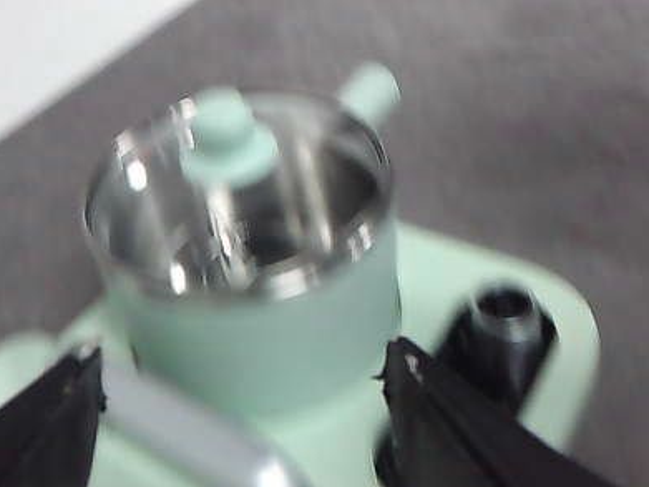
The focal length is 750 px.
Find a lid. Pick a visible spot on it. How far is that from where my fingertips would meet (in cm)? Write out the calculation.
Where the fingertips would meet: pixel (249, 364), depth: about 12.3 cm
Lid: pixel (251, 162), depth: about 36.4 cm
Forward = object depth - fingertip depth = 36.4 - 12.3 = 24.1 cm
Right of the fingertips: about 0.3 cm
Down from the fingertips: about -4.0 cm
Total distance = sqrt(forward^2 + right^2 + down^2) = sqrt(24.1^2 + 0.3^2 + (-4.0)^2) = 24.4 cm
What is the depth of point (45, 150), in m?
0.727
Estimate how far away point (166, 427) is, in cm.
29.9
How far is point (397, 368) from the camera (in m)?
0.113
